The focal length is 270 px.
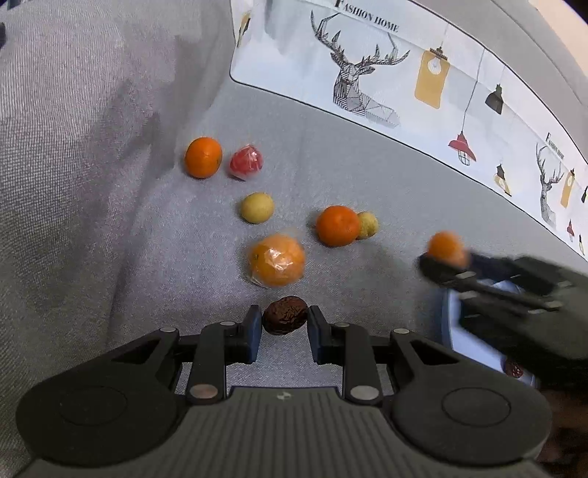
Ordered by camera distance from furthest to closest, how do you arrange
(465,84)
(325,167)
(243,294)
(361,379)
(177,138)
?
(465,84)
(325,167)
(177,138)
(243,294)
(361,379)

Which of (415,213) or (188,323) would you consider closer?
(188,323)

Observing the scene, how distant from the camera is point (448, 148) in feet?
1.364

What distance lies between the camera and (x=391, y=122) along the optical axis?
0.395 m

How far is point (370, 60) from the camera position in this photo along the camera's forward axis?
38.2 centimetres

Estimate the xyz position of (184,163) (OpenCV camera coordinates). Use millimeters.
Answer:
(-99, -80, 243)

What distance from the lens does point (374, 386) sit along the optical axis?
6.1 cm

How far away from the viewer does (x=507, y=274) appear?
0.500ft

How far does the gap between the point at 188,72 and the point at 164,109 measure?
0.052 meters

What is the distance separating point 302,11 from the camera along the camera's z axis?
33.4 cm

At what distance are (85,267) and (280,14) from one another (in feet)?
1.536

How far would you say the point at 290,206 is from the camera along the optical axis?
0.832ft

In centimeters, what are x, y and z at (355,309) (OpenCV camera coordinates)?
(5.7, 5.3, 22.0)

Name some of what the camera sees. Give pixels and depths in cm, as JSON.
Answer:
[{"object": "white printed cloth", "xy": [404, 74], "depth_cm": 38.9}]

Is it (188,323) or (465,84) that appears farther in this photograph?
(465,84)

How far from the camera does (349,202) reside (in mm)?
280

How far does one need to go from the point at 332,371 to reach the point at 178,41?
273 millimetres

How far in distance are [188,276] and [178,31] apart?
18.9 centimetres
